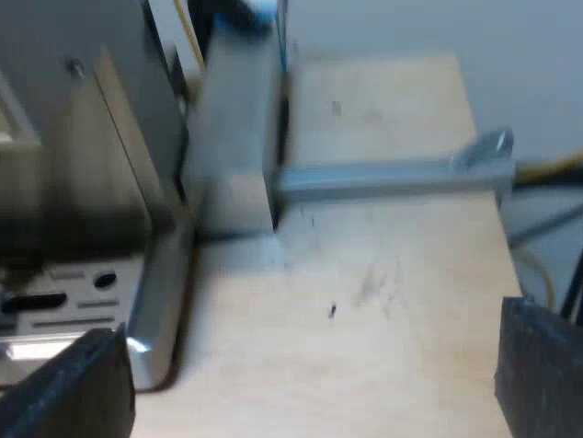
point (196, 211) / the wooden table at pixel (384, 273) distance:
19 cm
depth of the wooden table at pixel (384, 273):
51 cm
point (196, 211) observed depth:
54 cm
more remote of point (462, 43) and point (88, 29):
point (462, 43)
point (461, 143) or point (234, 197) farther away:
point (461, 143)
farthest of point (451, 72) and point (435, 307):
point (451, 72)
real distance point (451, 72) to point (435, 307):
39 cm
